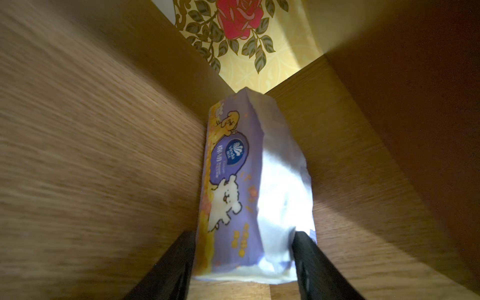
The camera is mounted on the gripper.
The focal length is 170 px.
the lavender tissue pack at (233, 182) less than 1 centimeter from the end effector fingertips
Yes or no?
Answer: No
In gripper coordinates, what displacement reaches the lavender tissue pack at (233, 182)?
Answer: 0.5 cm left, 2.2 cm up, 2.2 cm forward
